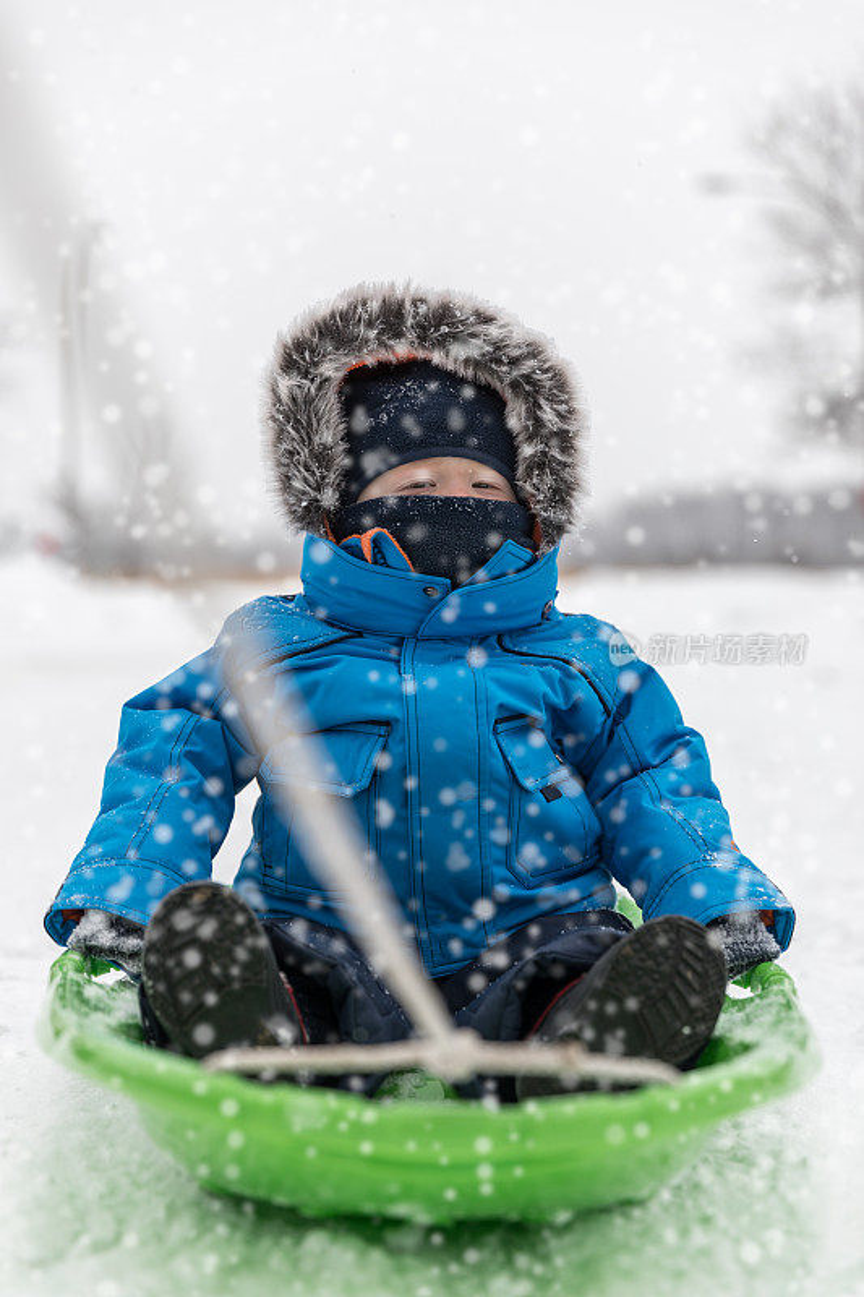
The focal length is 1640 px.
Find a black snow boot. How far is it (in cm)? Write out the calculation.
Position in the image: (639, 1002)
Endpoints: (517, 1085), (718, 947)
Size in the image = sqrt((718 - 517)**2 + (1085 - 947)**2) = 244 px
Real size ~ 15.4 cm
Depth = focal length * real size / size in the image = 1640 * 15.4 / 244 = 103.5 cm
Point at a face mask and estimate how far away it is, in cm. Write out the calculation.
Position in the image: (441, 529)
Endpoints: (331, 521), (530, 537)
Size in the image = sqrt((530 - 331)**2 + (537 - 521)**2) = 200 px
Real size ~ 16.7 cm
Depth = focal length * real size / size in the image = 1640 * 16.7 / 200 = 136.9 cm
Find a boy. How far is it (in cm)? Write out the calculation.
Position in the image: (428, 731)
Endpoints: (396, 291), (506, 1095)
Size in the image = sqrt((506 - 396)**2 + (1095 - 291)**2) = 811 px
Real size ~ 65.0 cm
Depth = focal length * real size / size in the image = 1640 * 65.0 / 811 = 131.4 cm
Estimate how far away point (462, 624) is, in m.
1.325
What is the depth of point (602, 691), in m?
1.368
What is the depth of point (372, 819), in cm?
128.7
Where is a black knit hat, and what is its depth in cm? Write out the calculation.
Position in the image: (420, 420)
Endpoints: (344, 414), (506, 425)
Size in the image = sqrt((506 - 344)**2 + (425 - 414)**2) = 162 px
Real size ~ 14.2 cm
Depth = focal length * real size / size in the image = 1640 * 14.2 / 162 = 143.8 cm
